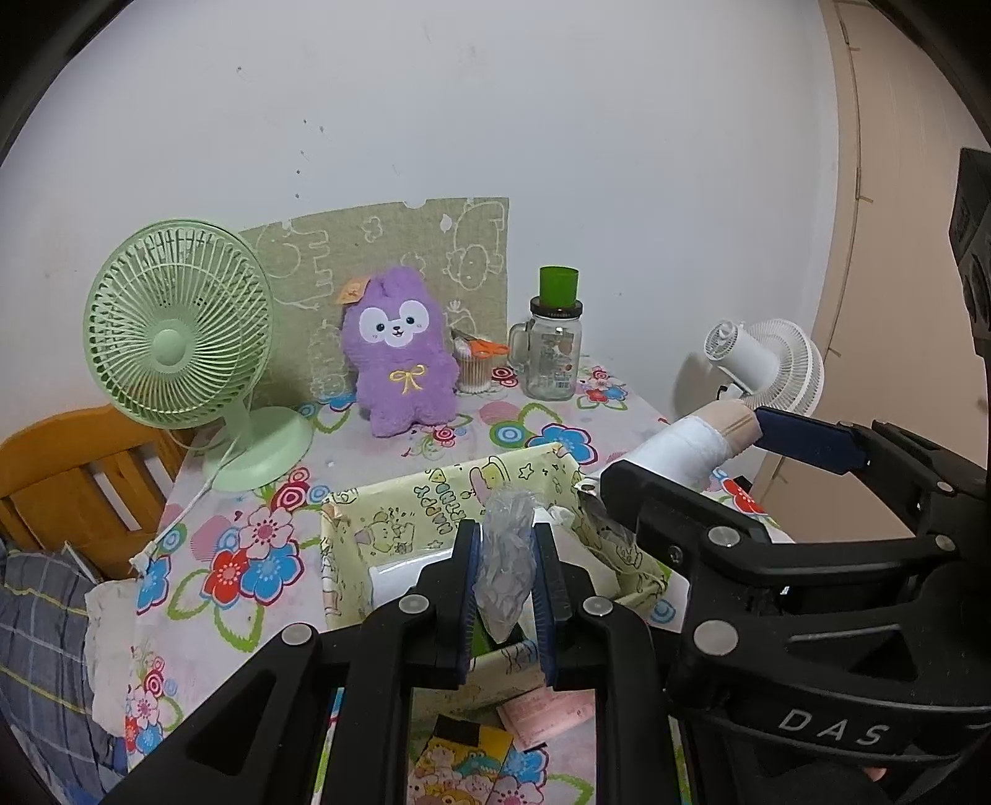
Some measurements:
1. Which direction, left or right, is a sideways-moving arm going if it passes over the green lid before the fuzzy purple bunny toy?
left
2. If we want the green lid and the fuzzy purple bunny toy less likely to touch, which way should the fuzzy purple bunny toy be nudged sideways in the picture, left or right?
left
